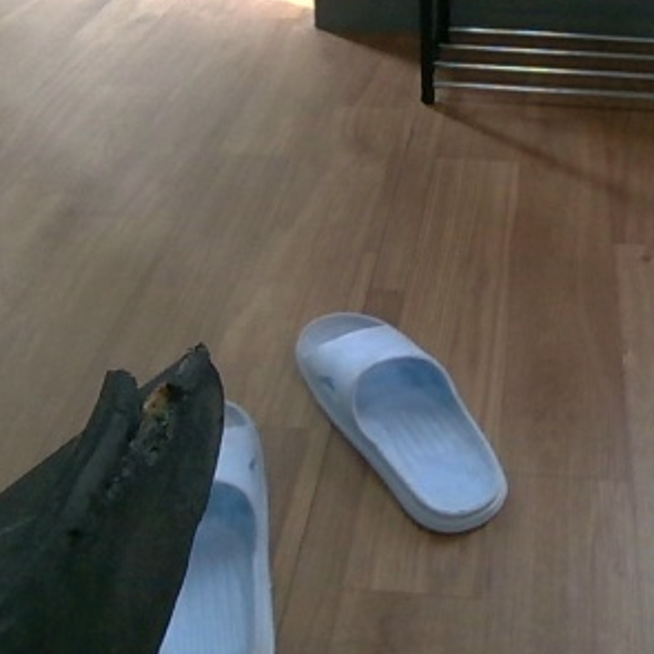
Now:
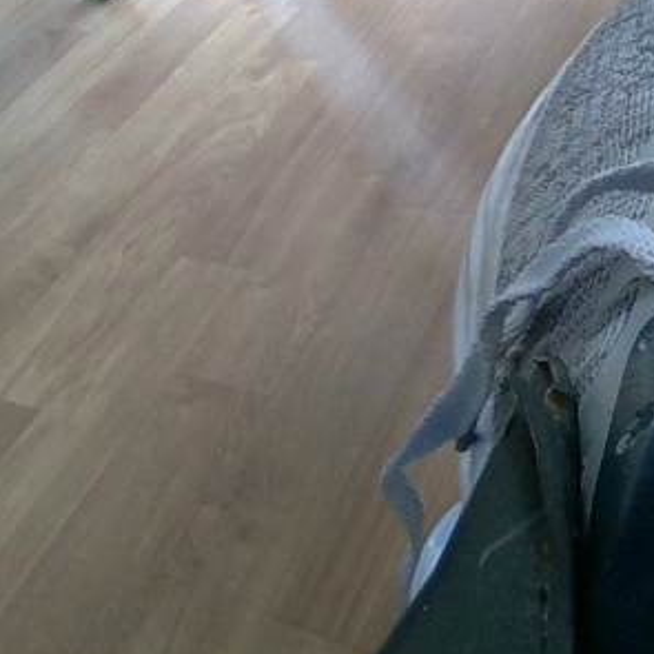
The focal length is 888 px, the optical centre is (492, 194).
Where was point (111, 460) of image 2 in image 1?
out of view
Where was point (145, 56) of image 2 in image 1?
out of view
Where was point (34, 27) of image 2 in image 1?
out of view
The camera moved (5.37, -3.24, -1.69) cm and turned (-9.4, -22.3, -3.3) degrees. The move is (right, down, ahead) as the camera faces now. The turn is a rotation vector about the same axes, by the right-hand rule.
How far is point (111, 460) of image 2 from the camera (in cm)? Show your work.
Match in image 1: out of view, so can't triangulate
Depth by eye ≈ 77.4 cm
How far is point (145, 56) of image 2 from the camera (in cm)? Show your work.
Match in image 1: out of view, so can't triangulate
Depth by eye ≈ 132.9 cm
